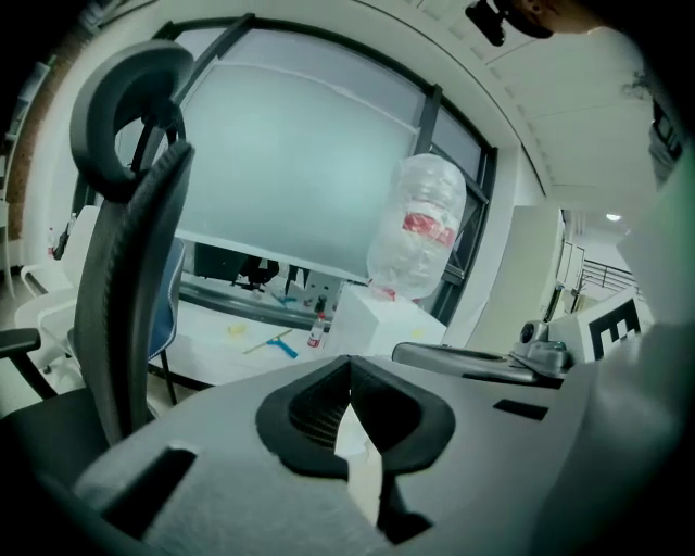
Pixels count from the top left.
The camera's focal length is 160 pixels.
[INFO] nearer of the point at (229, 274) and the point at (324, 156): point at (324, 156)
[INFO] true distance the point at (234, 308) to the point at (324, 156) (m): 1.074
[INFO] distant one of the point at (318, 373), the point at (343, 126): point at (343, 126)
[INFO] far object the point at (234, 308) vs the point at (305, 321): point at (305, 321)
